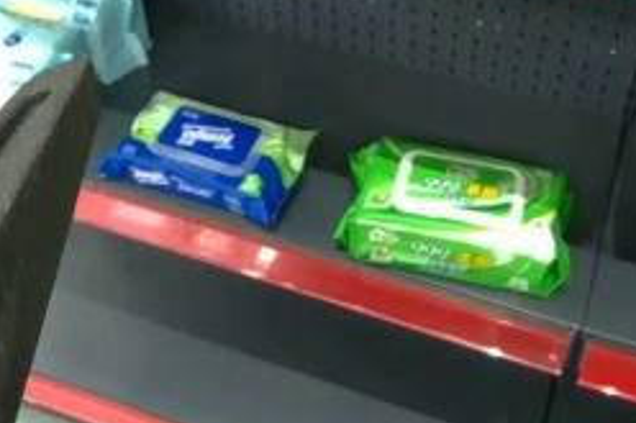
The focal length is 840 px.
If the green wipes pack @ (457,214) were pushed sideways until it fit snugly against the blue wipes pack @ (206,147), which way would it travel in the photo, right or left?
left
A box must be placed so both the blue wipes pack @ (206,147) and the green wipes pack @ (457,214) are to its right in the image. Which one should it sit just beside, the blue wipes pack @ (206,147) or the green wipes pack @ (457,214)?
the blue wipes pack
